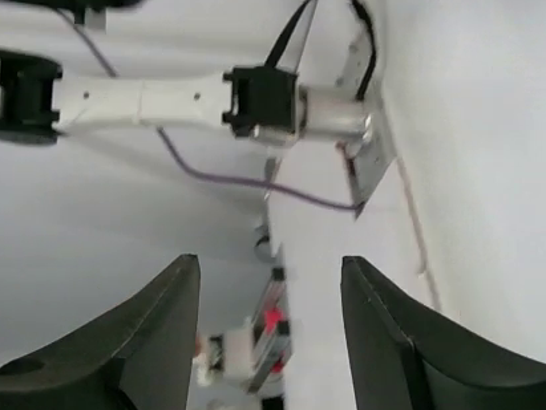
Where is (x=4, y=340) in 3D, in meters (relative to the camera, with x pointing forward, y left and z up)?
(1.943, 0.990, -0.500)

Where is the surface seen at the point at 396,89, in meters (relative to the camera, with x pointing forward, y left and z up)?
(0.550, -0.131, 0.123)

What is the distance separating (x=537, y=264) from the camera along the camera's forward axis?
0.330 meters

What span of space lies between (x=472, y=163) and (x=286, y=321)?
0.635 meters

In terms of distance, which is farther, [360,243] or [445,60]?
[360,243]

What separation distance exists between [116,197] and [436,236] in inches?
38.73

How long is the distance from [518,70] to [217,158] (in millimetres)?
914

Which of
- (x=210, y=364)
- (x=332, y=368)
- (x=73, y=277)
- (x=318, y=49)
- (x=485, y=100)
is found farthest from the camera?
(x=73, y=277)

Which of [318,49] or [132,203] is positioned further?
[132,203]

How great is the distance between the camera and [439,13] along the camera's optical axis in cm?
46.2

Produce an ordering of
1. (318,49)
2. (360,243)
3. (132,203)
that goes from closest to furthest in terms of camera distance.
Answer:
(360,243) → (318,49) → (132,203)

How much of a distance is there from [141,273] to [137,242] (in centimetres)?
18.1

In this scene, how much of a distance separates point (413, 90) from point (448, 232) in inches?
6.04

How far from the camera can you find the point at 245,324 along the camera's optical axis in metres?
1.290

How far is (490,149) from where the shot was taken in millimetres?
381

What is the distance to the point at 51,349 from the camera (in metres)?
0.084

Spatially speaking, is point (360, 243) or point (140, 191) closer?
point (360, 243)

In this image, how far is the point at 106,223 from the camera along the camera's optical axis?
4.507 feet

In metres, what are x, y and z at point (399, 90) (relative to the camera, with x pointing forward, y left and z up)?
(0.542, -0.132, 0.120)

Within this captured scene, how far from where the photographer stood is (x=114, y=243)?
4.780ft

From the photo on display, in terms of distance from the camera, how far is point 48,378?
66mm

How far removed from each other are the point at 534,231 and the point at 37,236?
1322 millimetres

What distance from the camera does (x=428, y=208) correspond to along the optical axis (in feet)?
1.552
